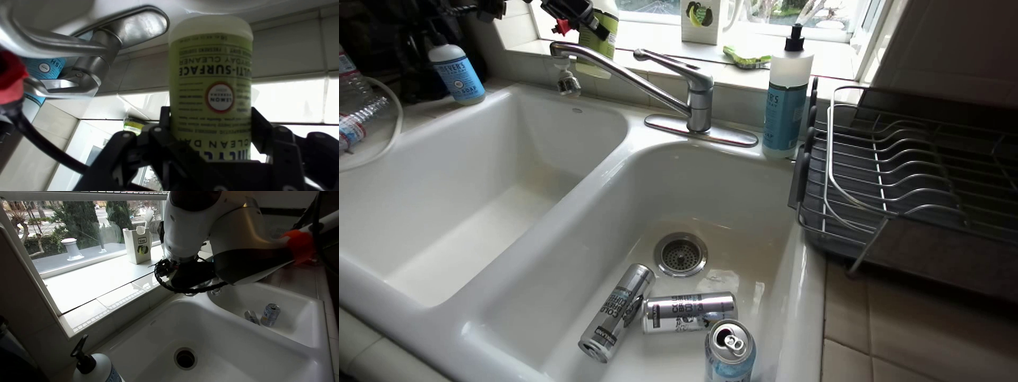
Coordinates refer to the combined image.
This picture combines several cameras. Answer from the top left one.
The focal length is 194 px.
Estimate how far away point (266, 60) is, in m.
0.234
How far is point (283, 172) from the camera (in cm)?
7.8
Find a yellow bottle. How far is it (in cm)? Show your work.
Position in the image: (211, 74)
Endpoints: (169, 88), (251, 88)
Size in the image = 251 - 169 = 82 px
True size ≈ 5.9 cm
Distance = focal length × true size / size in the image = 194 × 5.9 / 82 = 14.0 cm
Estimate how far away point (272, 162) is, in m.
0.085
